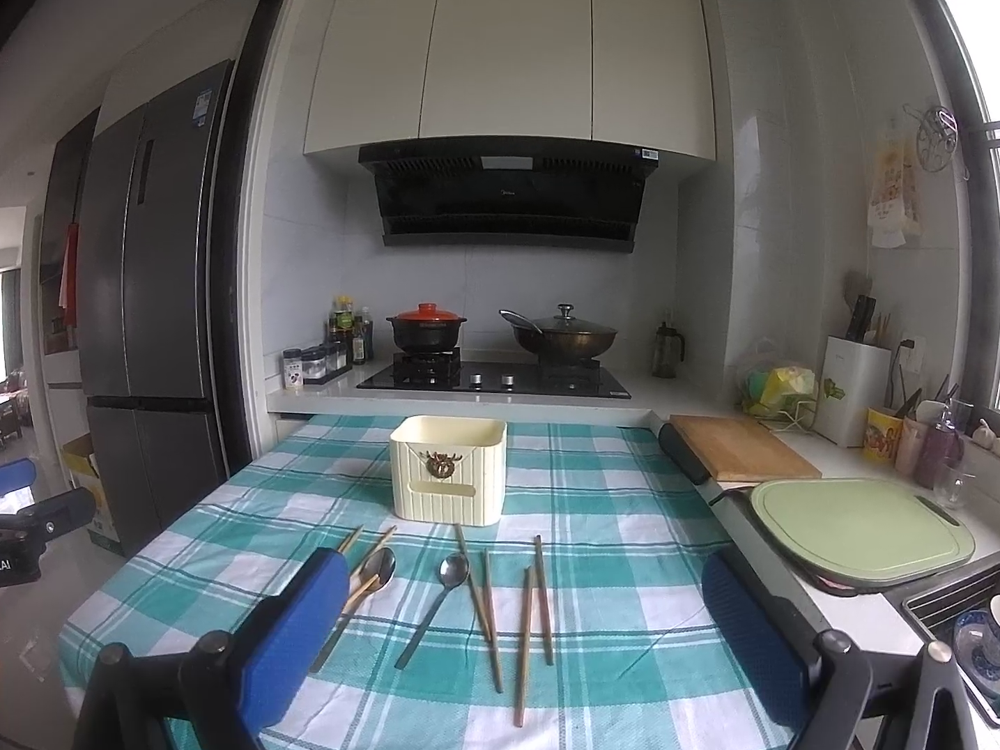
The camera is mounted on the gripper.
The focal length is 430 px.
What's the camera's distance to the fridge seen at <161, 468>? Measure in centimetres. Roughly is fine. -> 106 centimetres.
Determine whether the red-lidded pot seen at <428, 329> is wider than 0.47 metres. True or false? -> False.
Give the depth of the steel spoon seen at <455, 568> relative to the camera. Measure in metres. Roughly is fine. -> 0.49 metres.
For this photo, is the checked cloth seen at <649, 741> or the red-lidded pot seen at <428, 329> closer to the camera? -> The checked cloth.
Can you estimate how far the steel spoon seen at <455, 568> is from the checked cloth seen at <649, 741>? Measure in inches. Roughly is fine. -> 12 inches.
